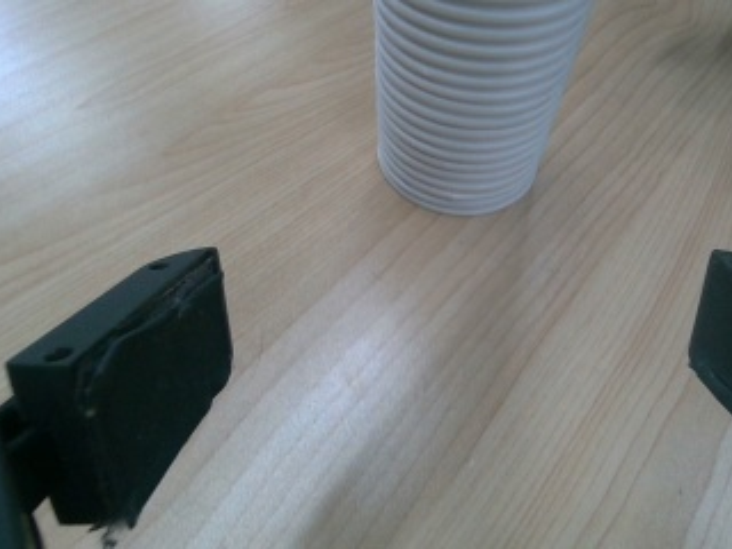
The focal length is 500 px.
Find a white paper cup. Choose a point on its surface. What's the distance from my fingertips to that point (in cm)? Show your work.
Where the fingertips would meet: at (474, 283), depth ≈ 11.2 cm
White paper cup: at (474, 56), depth ≈ 14.7 cm
Forward = object depth − fingertip depth = 14.7 − 11.2 = 3.5 cm
Right of the fingertips ≈ 0.3 cm
Down from the fingertips ≈ -6.7 cm
Distance = √(forward² + right² + down²) = √(3.5² + 0.3² + (-6.7)²) = 7.6 cm
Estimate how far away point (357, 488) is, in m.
0.15
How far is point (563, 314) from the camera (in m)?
0.19
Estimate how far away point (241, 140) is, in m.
0.23
